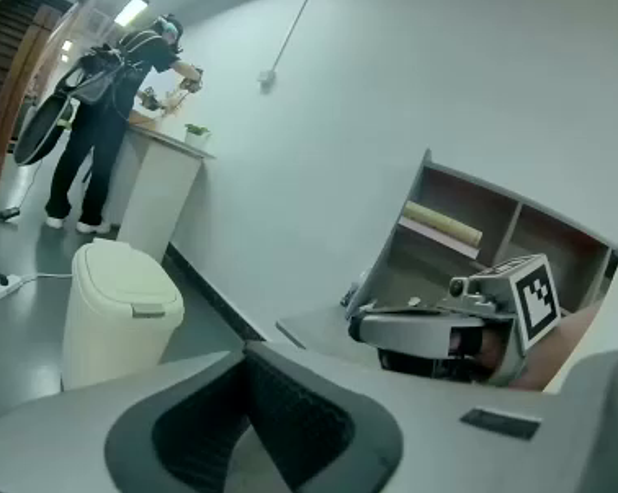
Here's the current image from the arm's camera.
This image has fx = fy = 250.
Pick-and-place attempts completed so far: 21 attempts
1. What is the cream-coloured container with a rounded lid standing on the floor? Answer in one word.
Bin
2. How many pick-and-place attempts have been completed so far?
21 attempts have been completed so far.
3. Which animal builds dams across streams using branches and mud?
The beaver
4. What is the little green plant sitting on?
It is sitting on top of the narrow white stand against the wall.
5. How far away from the viewer does the bin at <123, 310> sit (centimetres)? Round it.
About 33 cm
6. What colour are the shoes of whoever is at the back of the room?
The shoes are white.
